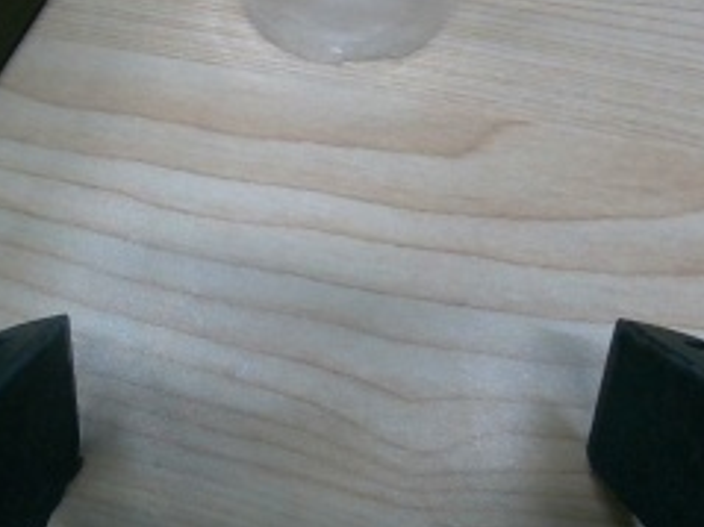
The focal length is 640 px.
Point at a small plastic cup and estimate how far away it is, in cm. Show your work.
Position in the image: (337, 19)
Endpoints: (251, 19), (443, 19)
Span in the image = 443 − 251 = 192 px
True span ≈ 4.4 cm
Depth = focal length × true span ÷ span in the image = 640 × 4.4 ÷ 192 = 14.7 cm
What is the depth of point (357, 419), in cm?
10.3
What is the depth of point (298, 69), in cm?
14.0
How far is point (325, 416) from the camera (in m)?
0.10
